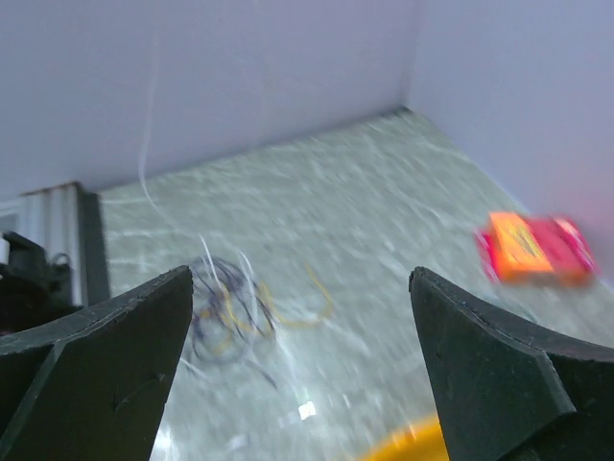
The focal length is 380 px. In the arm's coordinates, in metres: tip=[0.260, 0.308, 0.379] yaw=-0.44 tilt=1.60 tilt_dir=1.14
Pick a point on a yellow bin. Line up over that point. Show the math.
Yellow bin: pixel (418, 442)
Going straight down, the gripper lands: below the picture
Gap right in the picture ~ 0.118 m
Gap up in the picture ~ 0.008 m
Picture right, in the arm's axes = (cos(yaw), sin(yaw)) = (cos(-0.44), sin(-0.44)) = (0.905, -0.426)
Picture up, in the arm's axes = (-sin(yaw), cos(yaw)) = (0.426, 0.905)
Move = gap right * picture right + gap up * picture up = 0.118 * (0.905, -0.426) + 0.008 * (0.426, 0.905) = (0.110, -0.043) m
Target = tip + move = (0.260, 0.308) + (0.110, -0.043) = (0.370, 0.265) m
Distance to move = sqrt(0.110**2 + (-0.043)**2) = 0.118 m
Already lined up (within 0.02 m)? 0.118 >= 0.02, so no
